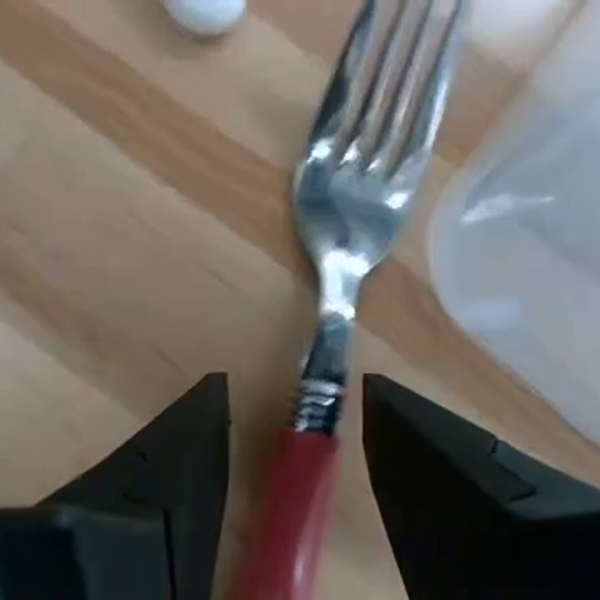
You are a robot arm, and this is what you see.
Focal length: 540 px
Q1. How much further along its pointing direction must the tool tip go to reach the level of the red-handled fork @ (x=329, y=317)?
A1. About 1.2 cm.

